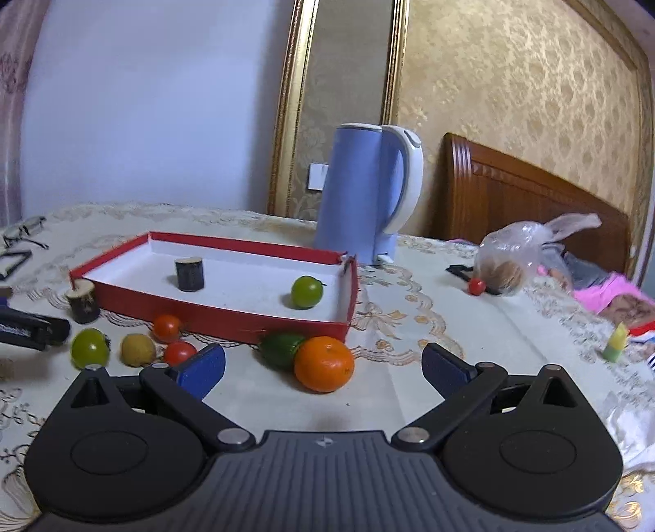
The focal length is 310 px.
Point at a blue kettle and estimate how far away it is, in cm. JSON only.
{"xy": [368, 196], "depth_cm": 46.5}
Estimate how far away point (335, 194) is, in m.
0.487
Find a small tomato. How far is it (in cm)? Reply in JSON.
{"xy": [475, 286], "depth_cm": 42.6}
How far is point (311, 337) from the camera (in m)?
0.250
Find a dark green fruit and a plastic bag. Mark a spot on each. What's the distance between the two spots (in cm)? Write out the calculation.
Dark green fruit: pixel (282, 349), depth ≈ 22.8 cm
Plastic bag: pixel (520, 257), depth ≈ 40.2 cm
Offset across the image ≈ 34.4 cm
Depth offset = 40.2 - 22.8 = 17.4 cm
Distance = √(offset across the image² + depth offset²) = √(34.4² + 17.4²) = 38.6 cm
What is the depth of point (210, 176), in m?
1.012
